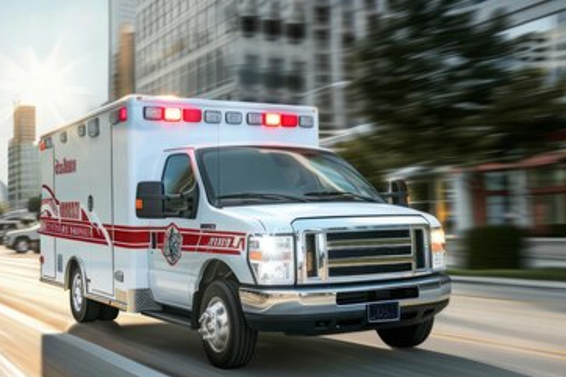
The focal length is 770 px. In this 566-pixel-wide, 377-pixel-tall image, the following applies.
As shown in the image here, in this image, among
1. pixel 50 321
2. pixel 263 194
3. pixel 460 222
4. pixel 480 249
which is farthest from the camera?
pixel 460 222

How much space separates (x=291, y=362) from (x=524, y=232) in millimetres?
15526

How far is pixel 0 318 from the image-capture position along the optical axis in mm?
10696

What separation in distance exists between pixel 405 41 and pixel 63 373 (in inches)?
671

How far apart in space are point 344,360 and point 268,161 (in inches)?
83.2

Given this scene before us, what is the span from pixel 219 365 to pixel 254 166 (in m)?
2.04

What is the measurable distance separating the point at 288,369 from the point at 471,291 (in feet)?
30.2

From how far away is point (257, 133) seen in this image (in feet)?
29.0

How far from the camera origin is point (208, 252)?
688 centimetres

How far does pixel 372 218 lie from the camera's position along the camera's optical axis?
6.57 m

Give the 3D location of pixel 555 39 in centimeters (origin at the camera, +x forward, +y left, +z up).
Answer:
(3012, -1054, 573)

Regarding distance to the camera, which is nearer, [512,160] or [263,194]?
[263,194]

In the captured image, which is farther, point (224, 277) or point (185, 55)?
point (185, 55)

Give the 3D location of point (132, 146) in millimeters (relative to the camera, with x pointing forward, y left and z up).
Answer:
(8198, 1604, 448)

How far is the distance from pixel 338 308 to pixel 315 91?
2164 inches

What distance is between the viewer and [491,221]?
33628mm

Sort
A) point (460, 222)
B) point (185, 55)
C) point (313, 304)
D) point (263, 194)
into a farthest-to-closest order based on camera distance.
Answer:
point (185, 55), point (460, 222), point (263, 194), point (313, 304)

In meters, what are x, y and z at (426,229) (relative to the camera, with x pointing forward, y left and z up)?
(6.90, -1.28, -0.36)

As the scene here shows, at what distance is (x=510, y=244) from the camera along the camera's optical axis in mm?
20603

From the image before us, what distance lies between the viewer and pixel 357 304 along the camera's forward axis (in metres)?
6.24

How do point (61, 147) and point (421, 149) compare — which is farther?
point (421, 149)

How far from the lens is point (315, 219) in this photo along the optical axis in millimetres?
6334

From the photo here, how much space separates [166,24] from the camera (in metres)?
68.0
